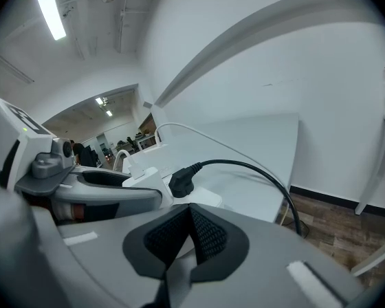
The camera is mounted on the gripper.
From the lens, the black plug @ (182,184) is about 6 in away.
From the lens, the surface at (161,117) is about 99 in away.
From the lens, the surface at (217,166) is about 10 in away.
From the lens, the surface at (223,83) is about 36 in away.
